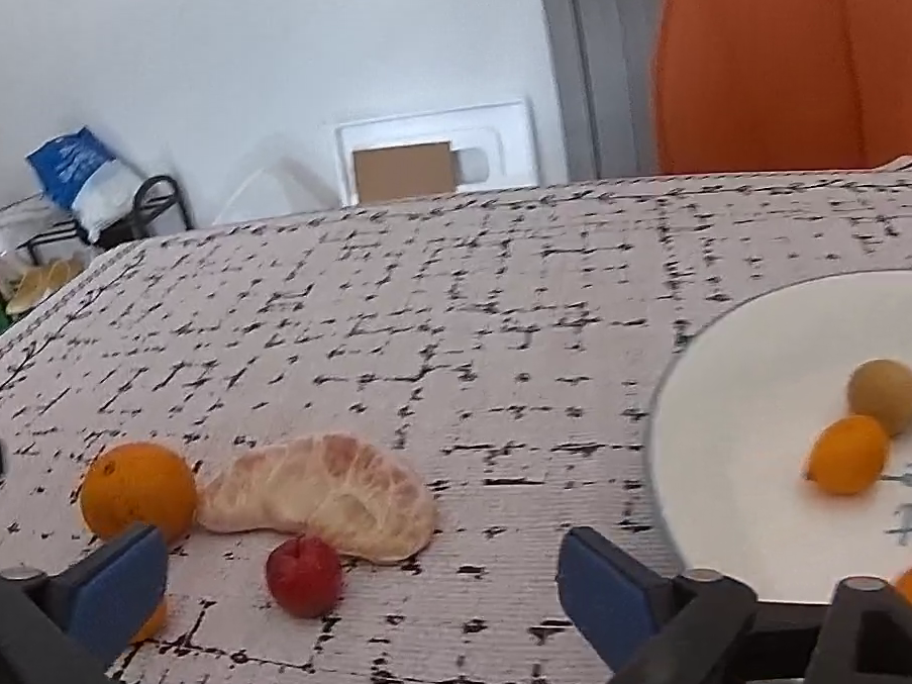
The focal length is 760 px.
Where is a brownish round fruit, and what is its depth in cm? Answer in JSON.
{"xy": [885, 391], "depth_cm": 20.2}
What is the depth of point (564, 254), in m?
0.391
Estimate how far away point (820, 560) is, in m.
0.180
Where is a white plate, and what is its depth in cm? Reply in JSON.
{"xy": [739, 413], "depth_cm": 21.9}
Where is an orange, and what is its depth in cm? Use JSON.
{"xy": [133, 482], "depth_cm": 25.0}
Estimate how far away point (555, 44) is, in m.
1.517
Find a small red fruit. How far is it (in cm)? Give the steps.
Location: (301, 569)
Edges: (304, 535), (304, 617)
Size in the image = 617 - 535 = 82 px
Real size ~ 2.5 cm
Depth = focal length * real size / size in the image = 760 * 2.5 / 82 = 23.2 cm
